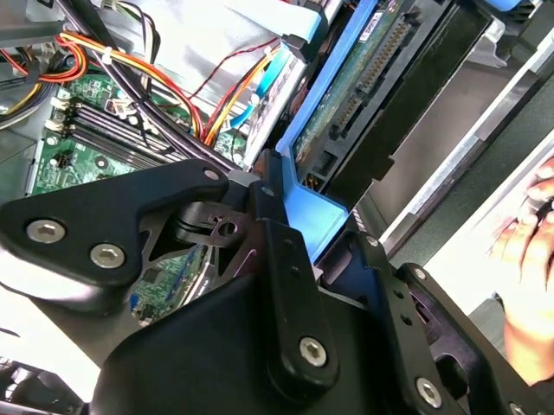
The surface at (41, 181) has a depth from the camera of 0.317 m.
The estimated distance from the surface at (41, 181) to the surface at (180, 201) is 0.293 m.
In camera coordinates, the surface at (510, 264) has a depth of 0.366 m.
